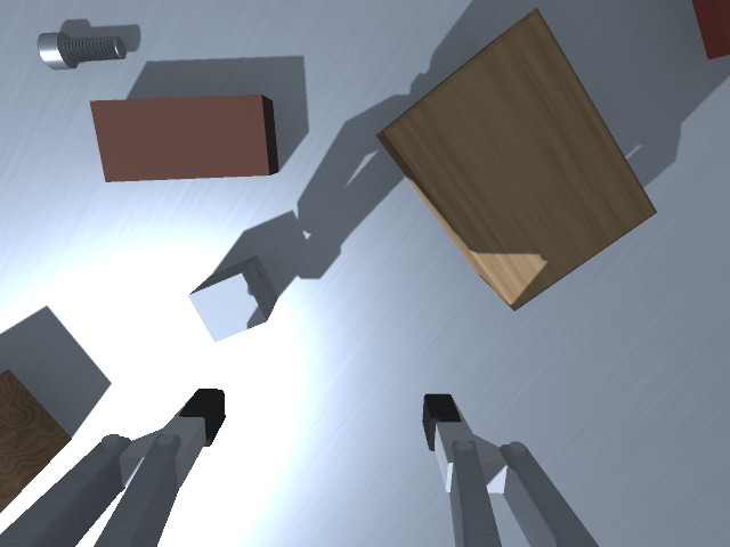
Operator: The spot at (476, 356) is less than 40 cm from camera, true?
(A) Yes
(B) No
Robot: A
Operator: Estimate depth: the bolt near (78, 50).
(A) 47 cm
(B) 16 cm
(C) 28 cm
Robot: B
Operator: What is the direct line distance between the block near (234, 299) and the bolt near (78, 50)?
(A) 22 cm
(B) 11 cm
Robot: B
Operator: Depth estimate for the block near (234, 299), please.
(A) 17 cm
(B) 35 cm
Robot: A
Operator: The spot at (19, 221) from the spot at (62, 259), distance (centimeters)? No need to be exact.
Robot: 2 cm
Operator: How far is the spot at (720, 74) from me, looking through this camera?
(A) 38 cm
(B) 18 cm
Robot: B
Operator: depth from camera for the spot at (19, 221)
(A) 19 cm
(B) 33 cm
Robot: A
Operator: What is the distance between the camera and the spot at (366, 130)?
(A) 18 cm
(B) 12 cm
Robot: A
